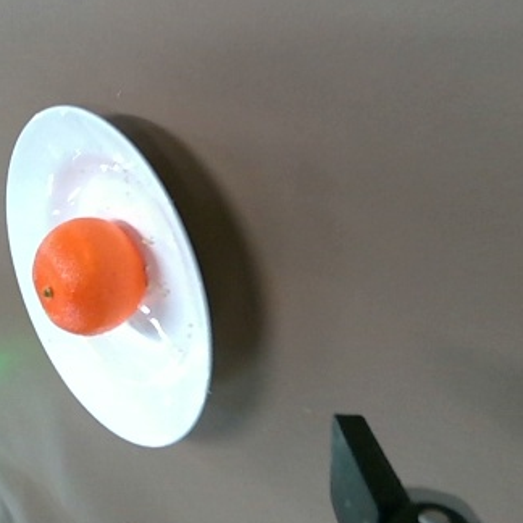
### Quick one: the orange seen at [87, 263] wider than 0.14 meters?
No.

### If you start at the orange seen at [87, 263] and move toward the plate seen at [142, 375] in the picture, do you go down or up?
Down.

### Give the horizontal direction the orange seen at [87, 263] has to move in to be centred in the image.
Right.

